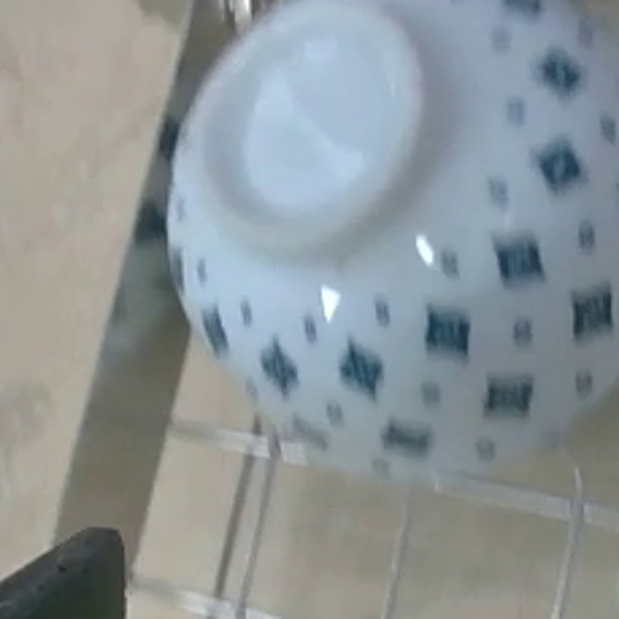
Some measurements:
Question: I'm wondering whether the blue-and-white patterned bowl at (431, 174) is less wide than 240 mm. (yes/no)
Answer: yes

Question: How far away does the blue-and-white patterned bowl at (431, 174) sit from the point where this was shot, in mm? Number only.
Answer: 188

